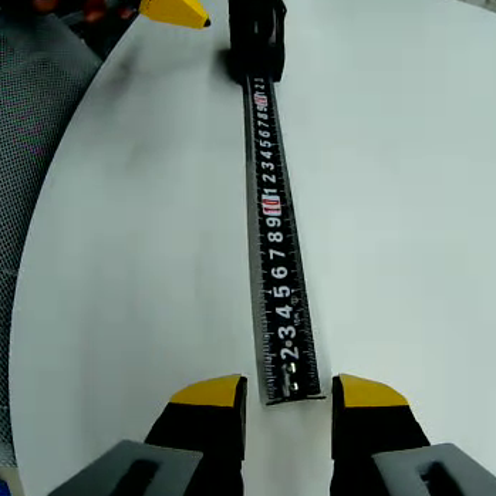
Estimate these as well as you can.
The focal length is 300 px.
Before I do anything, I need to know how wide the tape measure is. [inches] 1 inch.
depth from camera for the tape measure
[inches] 5 inches.
